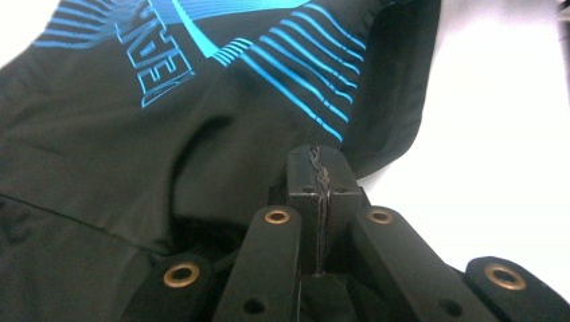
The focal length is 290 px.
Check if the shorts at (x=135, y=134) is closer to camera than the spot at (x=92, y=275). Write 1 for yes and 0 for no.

0

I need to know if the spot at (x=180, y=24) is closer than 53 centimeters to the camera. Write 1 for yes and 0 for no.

1

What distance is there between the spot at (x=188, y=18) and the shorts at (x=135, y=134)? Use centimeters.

Best guess: 10.7 centimeters.

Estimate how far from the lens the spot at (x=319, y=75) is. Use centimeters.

The camera is 19.2 centimeters from the spot at (x=319, y=75).

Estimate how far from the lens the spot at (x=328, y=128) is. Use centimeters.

17.8 centimeters, roughly.

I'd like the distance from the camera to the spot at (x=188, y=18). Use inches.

About 9.2 inches.

